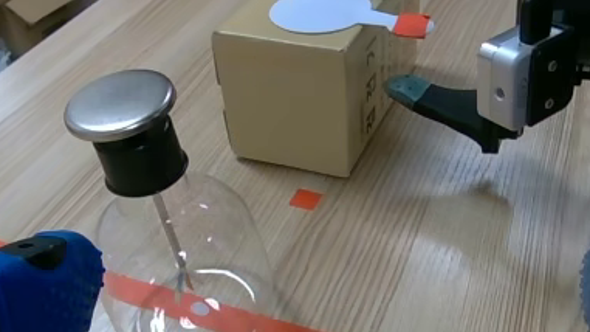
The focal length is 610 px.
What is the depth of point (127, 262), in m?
0.305
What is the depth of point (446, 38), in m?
0.585
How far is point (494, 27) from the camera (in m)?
0.590
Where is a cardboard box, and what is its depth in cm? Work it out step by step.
Pixel: (308, 103)
Edge pixels: (243, 6), (366, 142)
Size in pixels = sqrt((366 - 243)^2 + (142 - 6)^2) = 183 px
Real size ≈ 13.1 cm
Depth = focal length * real size / size in pixels = 610 * 13.1 / 183 = 43.7 cm
